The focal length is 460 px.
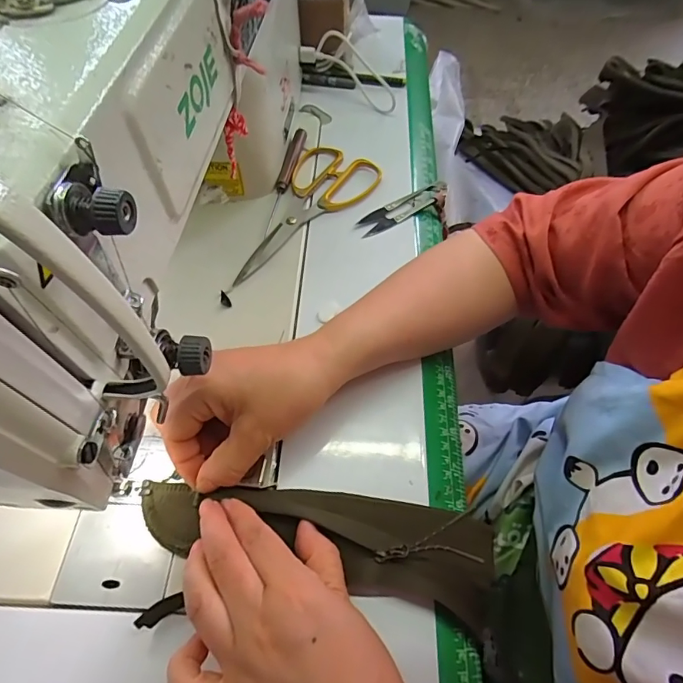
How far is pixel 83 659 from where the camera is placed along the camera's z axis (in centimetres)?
26.3

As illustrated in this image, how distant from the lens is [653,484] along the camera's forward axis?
25.9 centimetres

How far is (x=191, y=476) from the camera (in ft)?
0.963

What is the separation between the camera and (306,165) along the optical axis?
46.9 cm

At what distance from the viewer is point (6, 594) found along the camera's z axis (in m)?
0.278

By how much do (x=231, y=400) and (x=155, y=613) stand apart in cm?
12.2

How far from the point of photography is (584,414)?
301mm

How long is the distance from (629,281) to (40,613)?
39.5 cm

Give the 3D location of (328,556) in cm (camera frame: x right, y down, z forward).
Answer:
(-0.7, 11.9, 26.5)

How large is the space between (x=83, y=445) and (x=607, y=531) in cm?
27.5

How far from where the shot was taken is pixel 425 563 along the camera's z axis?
0.274 meters

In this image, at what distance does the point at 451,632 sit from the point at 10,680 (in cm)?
23.7

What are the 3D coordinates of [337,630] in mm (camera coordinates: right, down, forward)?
(-2, 135, 225)

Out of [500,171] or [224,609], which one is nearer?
[224,609]

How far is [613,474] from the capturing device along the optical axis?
281mm

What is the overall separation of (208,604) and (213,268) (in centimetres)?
24.7

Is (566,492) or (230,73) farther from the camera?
(566,492)

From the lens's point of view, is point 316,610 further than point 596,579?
No

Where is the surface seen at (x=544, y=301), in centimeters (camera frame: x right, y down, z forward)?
(15.2, -3.0, 34.0)

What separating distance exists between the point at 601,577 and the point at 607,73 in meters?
0.966

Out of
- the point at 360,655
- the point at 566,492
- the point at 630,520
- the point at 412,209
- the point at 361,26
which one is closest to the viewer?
the point at 360,655

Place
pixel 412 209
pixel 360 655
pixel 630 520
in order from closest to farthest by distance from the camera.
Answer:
pixel 360 655, pixel 630 520, pixel 412 209

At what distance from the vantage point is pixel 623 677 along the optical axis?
242 millimetres
